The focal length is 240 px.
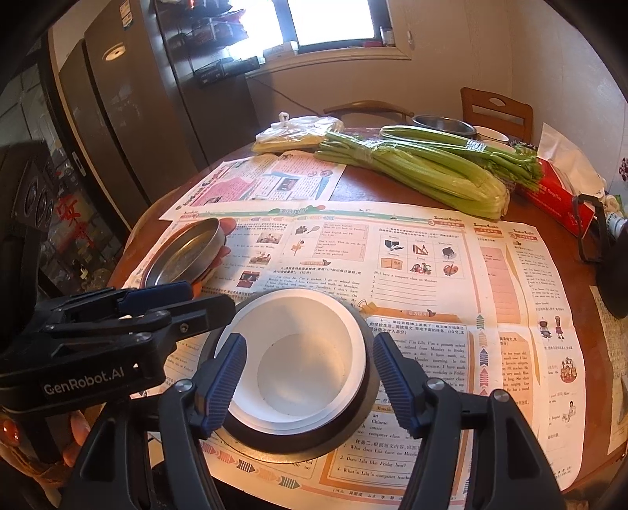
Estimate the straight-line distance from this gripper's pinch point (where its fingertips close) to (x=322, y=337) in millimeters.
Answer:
72

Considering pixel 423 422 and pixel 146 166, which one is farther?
pixel 146 166

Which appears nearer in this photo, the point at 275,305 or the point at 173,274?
the point at 275,305

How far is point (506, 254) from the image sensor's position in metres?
0.243

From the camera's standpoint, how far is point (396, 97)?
991 millimetres

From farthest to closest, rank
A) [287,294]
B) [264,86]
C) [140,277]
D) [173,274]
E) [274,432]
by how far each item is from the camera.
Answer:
[264,86] → [140,277] → [173,274] → [287,294] → [274,432]

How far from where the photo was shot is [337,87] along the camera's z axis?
1028 mm

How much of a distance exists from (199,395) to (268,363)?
0.448 feet

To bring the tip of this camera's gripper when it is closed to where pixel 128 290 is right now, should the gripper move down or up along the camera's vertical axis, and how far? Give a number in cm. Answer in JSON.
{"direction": "up", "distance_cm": 2.5}

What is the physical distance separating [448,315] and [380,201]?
0.698 ft

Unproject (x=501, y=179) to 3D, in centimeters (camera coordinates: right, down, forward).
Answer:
(32.5, -16.3, 29.3)

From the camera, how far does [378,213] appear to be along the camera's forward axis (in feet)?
1.090

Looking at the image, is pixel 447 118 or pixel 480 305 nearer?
pixel 480 305

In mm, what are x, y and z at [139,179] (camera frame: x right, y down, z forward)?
(-922, -509, 974)

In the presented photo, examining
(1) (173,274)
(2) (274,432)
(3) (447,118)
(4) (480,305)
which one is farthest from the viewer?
(3) (447,118)

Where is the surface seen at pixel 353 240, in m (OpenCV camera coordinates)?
(0.054, -0.043, 0.301)

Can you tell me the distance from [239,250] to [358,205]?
19.0 cm

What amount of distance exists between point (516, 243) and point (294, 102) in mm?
1365

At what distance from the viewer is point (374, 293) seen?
24.4cm

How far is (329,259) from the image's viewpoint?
286 mm

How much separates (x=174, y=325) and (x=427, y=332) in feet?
0.670

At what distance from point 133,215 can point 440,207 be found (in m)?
1.680

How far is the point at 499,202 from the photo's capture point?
25.2cm

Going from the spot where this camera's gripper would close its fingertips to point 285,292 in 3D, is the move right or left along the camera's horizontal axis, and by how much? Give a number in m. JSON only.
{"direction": "left", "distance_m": 0.022}

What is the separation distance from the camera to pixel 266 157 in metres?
0.547

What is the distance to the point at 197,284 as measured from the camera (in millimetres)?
254

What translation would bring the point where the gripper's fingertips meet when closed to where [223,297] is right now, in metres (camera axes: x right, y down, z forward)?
(-0.051, -0.023, 0.002)
